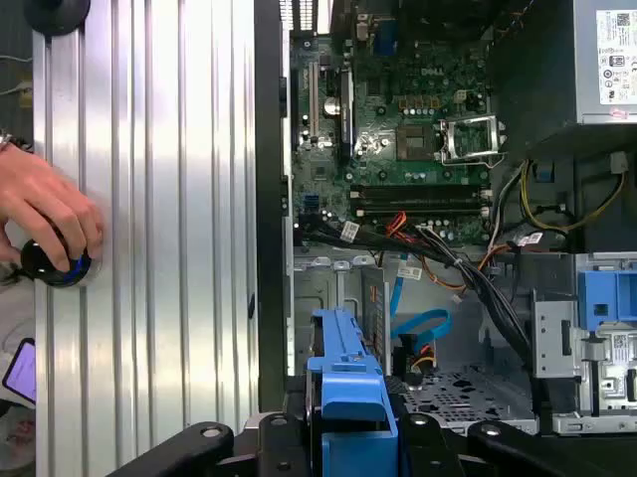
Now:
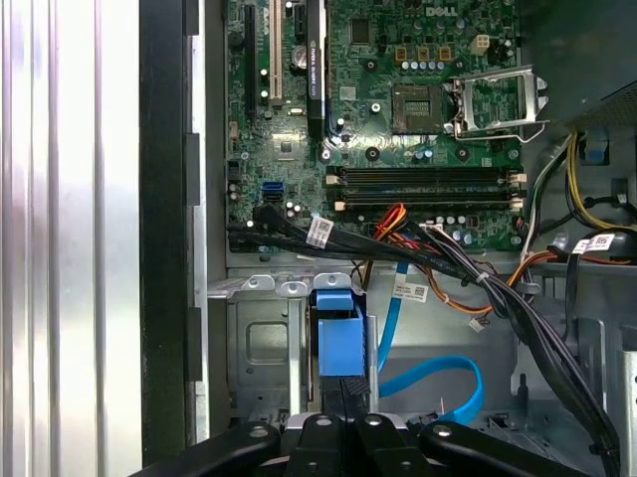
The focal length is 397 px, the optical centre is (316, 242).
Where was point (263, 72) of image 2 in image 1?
[304, 117]
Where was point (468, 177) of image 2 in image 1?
[451, 192]
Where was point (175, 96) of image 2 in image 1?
[276, 156]
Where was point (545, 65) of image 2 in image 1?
[507, 111]
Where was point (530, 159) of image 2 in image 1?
[497, 178]
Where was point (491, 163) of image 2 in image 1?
[467, 181]
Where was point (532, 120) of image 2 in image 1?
[496, 152]
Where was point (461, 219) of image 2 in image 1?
[445, 222]
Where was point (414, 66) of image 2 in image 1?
[412, 112]
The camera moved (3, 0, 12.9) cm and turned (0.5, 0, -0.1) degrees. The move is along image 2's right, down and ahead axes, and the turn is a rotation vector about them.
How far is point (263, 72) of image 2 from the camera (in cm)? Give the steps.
In image 1: (304, 117)
Lens distortion: small
Corrected for the turn = (304, 117) rotated by (-0.5, 0, 0.1) degrees = (304, 121)
Disparity in y = 121 - 72 = 49 px
Pixels from centre = 121 - 242 = -121 px
Depth = (focal length * move down - pixels from centre * move ahead) / disparity = (397 * 0 - (-121) * 12.9) / 49 = (0 - (-1560.9)) / 49 = 1560.9 / 49 = 31.9 cm
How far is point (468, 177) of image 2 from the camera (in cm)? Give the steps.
In image 1: (451, 192)
Lens distortion: small
Corrected for the turn = (451, 192) rotated by (-0.5, 0, 0.1) degrees = (451, 196)
Disparity in y = 196 - 177 = 19 px
Pixels from centre = 196 - 242 = -46 px
Depth = (focal length * move down - pixels from centre * move ahead) / disparity = (397 * 0 - (-46) * 12.9) / 19 = (0 - (-593.4)) / 19 = 593.4 / 19 = 31.2 cm
